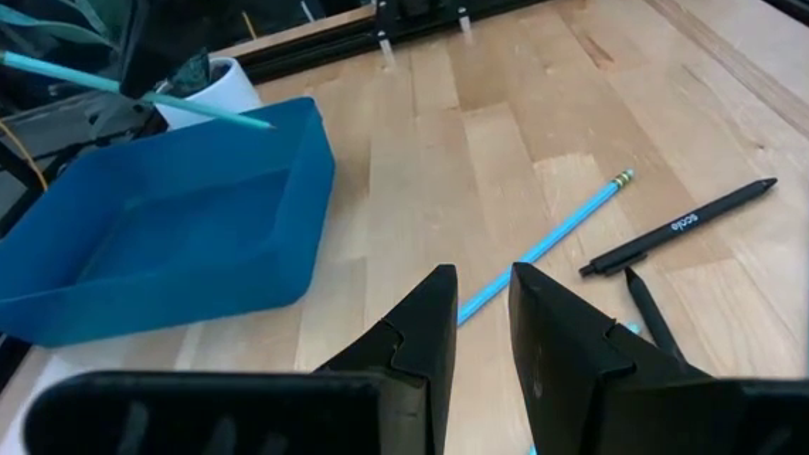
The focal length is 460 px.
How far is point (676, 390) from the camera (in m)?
0.043
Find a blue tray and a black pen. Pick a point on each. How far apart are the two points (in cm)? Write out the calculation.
Blue tray: at (166, 237), depth ≈ 42.7 cm
Black pen: at (629, 254), depth ≈ 28.5 cm
Offset in the image plane ≈ 37.6 cm
Depth offset = 42.7 - 28.5 = 14.2 cm
Straight-line distance = sqrt(offset in the image plane^2 + depth offset^2) = sqrt(37.6^2 + 14.2^2) = 40.2 cm
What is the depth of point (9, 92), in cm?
283.4
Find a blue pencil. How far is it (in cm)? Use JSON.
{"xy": [595, 201], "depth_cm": 32.6}
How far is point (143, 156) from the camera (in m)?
0.448
